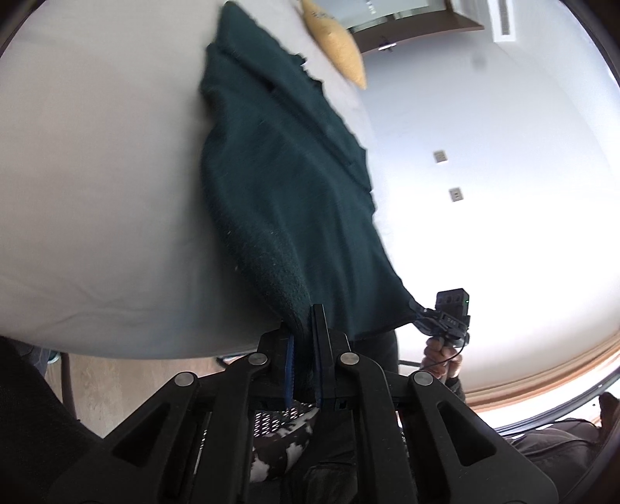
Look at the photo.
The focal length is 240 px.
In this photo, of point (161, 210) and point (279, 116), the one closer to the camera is point (161, 210).
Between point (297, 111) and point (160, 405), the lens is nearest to point (160, 405).
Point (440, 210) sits 1.56 meters from the camera.
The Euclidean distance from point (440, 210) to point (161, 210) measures 1.84 meters.
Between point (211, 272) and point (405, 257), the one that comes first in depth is point (211, 272).
